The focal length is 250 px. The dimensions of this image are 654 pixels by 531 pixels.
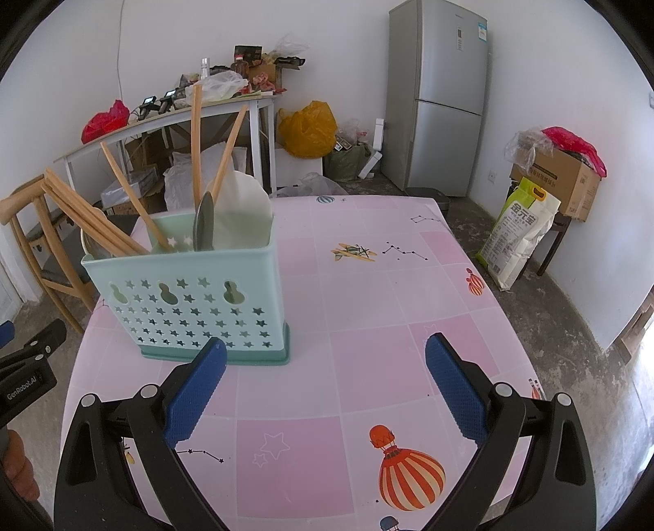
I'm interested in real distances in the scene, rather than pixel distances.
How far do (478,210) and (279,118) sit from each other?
1.663 metres

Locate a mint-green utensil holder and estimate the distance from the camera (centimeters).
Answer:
(192,298), 18.0 centimeters

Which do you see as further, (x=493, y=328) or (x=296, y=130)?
(x=296, y=130)

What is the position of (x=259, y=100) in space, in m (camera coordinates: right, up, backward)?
(-0.238, 0.624, -0.753)

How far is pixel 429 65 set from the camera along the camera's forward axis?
112.3 cm

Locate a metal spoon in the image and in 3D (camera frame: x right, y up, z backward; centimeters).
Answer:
(204, 223), at (-8.6, 3.4, -16.4)

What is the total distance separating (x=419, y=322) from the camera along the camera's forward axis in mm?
290

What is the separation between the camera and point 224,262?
0.161 m

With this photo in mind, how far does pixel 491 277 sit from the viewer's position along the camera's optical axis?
1050 mm

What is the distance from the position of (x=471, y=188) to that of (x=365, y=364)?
2.116 meters

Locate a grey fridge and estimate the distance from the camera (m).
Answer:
(441, 98), 1.276 m

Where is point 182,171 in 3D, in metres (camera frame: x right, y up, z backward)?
(-0.807, 0.564, -1.194)

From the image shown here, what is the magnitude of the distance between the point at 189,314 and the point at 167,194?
133.1cm

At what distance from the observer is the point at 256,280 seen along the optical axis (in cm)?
17.3

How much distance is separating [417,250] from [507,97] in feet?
5.852

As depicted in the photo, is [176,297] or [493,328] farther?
[493,328]

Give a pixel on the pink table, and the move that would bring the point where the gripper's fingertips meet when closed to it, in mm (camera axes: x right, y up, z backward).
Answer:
(388, 286), offset (87, 14, -209)

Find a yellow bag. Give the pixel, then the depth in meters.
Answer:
(307, 129), 1.482 meters

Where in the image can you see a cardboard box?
(559, 176)

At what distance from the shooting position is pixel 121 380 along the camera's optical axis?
19.9 cm

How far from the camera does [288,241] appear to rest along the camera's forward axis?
418 millimetres

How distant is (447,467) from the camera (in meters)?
0.153

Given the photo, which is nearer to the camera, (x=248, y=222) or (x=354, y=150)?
(x=248, y=222)
